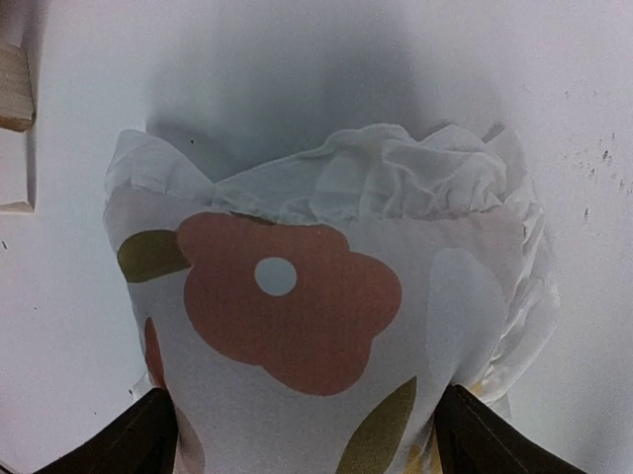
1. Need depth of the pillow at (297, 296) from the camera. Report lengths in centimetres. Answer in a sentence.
The distance between the lens and the pillow at (297, 296) is 9.2 centimetres.
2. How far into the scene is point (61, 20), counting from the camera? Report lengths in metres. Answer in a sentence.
The depth of point (61, 20) is 0.163 metres.
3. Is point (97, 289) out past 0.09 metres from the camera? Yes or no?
yes
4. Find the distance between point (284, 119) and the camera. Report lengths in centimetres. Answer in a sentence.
From the viewpoint of this photo, point (284, 119) is 14.6 centimetres away.
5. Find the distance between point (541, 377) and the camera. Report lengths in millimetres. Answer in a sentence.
Point (541, 377) is at a depth of 136 millimetres.
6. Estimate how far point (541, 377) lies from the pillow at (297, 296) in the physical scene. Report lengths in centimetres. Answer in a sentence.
Taking depth into account, the pillow at (297, 296) and point (541, 377) are 14.2 centimetres apart.
